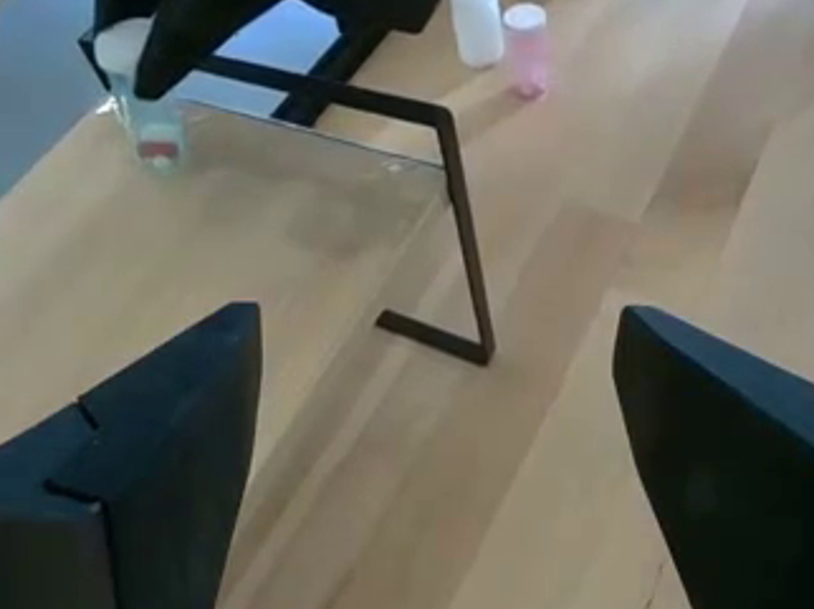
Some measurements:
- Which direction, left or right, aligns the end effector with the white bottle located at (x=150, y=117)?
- That's left.
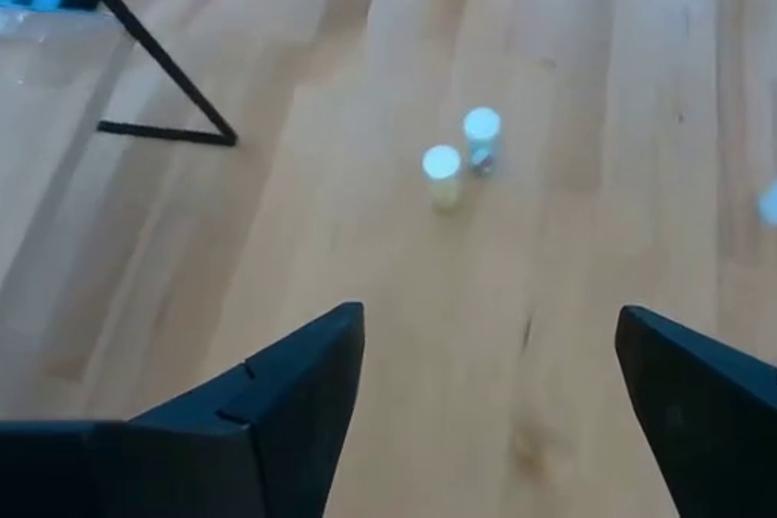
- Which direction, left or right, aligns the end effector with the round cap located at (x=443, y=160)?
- That's left.
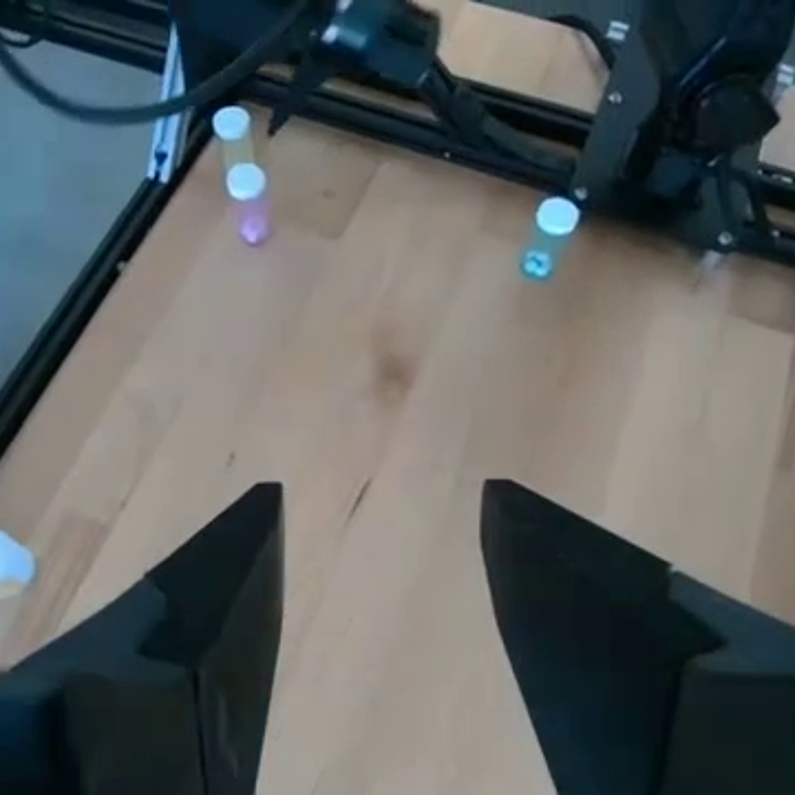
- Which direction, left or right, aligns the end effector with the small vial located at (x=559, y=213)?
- That's right.
